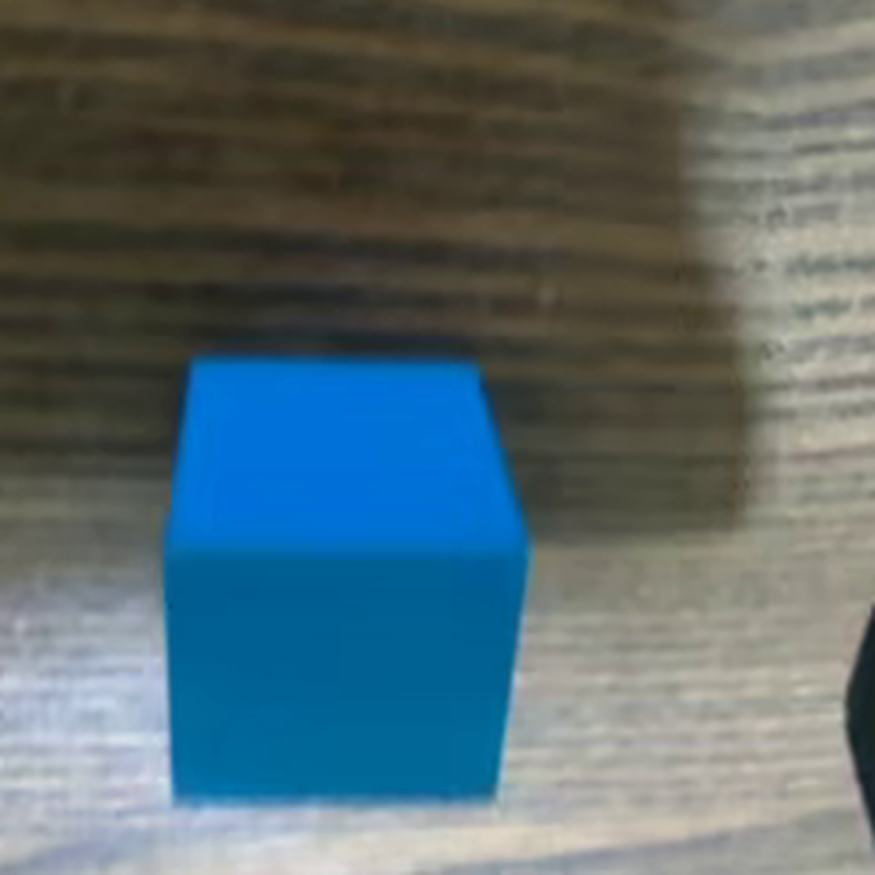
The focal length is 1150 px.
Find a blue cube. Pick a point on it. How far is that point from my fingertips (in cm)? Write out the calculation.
Where the fingertips would meet: at (337, 657), depth: about 9.9 cm
Blue cube: at (344, 523), depth: about 8.1 cm
Ahead = object depth - fingertip depth = 8.1 - 9.9 = -1.8 cm
Right of the fingertips: about 0.0 cm
Down from the fingertips: about -1.5 cm
Total distance = sqrt(ahead^2 + right^2 + down^2) = sqrt((-1.8)^2 + 0.0^2 + (-1.5)^2) = 2.3 cm
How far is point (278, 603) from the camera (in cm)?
8.1
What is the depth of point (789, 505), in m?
0.112
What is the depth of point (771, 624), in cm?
11.9
